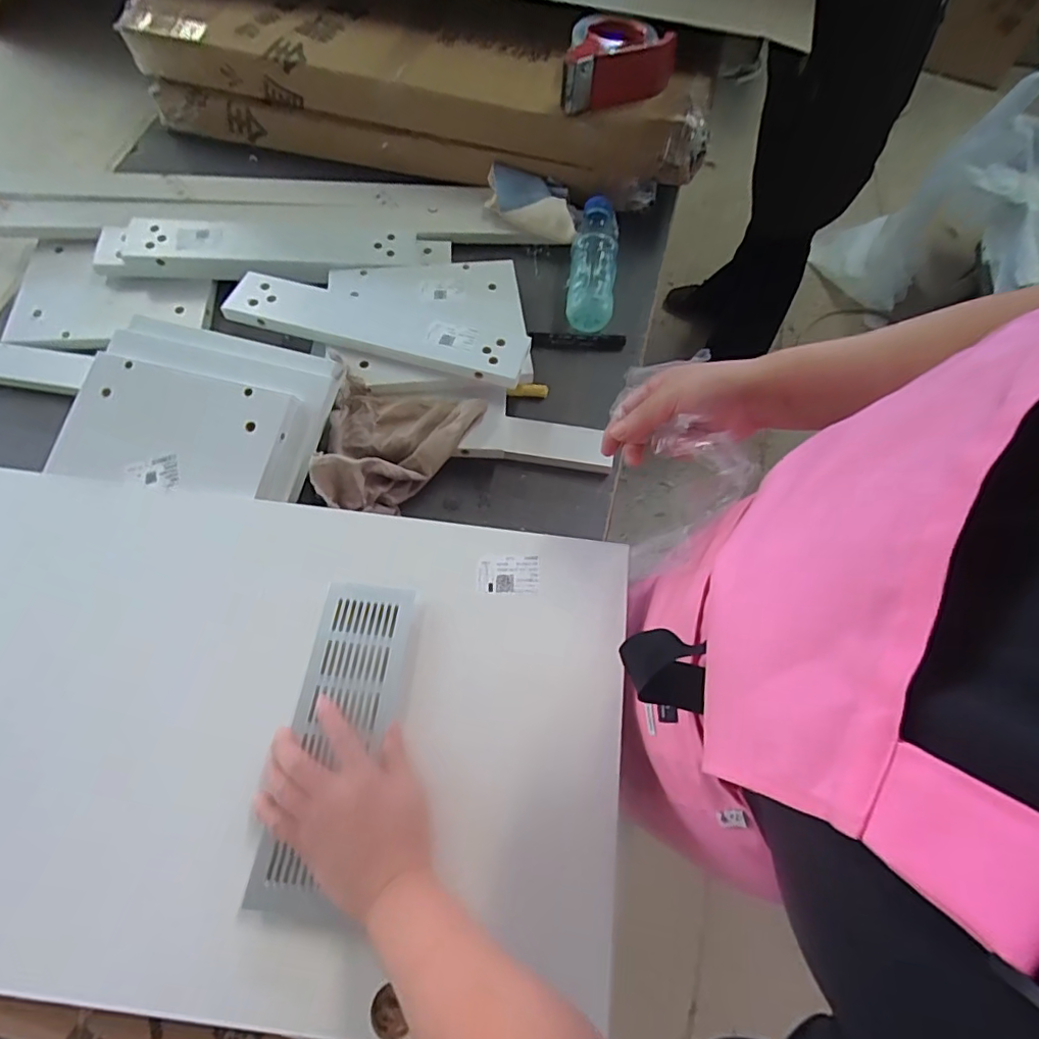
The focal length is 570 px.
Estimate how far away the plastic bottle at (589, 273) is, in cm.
79.3
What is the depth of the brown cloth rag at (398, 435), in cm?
62.5
